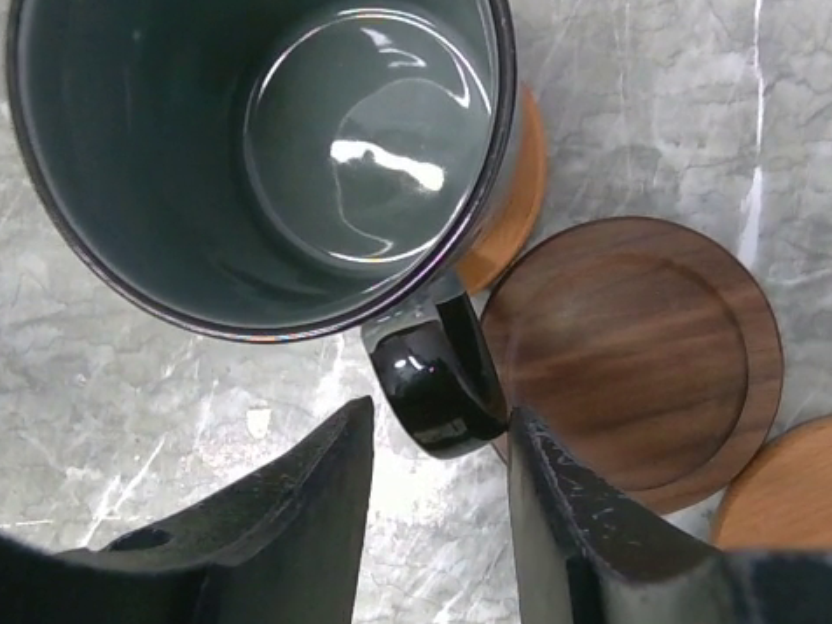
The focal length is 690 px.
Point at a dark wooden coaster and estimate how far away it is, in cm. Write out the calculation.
Position in the image: (631, 331)
Opposite edges: (528, 253), (761, 443)
Size in the image = sqrt((761 - 528)**2 + (443 - 253)**2) = 301 px
Physical size ~ 8.7 cm
Depth = focal length * physical size / size in the image = 690 * 8.7 / 301 = 19.9 cm
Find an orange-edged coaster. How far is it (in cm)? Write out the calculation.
Position in the image: (502, 240)
Opposite edges: (479, 290), (541, 123)
Size in the image = sqrt((541 - 479)**2 + (290 - 123)**2) = 178 px
Physical size ~ 5.1 cm
Depth = focal length * physical size / size in the image = 690 * 5.1 / 178 = 19.8 cm
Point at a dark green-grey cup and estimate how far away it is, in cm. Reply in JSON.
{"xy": [266, 105], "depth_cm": 18.2}
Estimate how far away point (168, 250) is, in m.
0.137
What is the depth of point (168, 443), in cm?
22.9
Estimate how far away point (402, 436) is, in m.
0.219
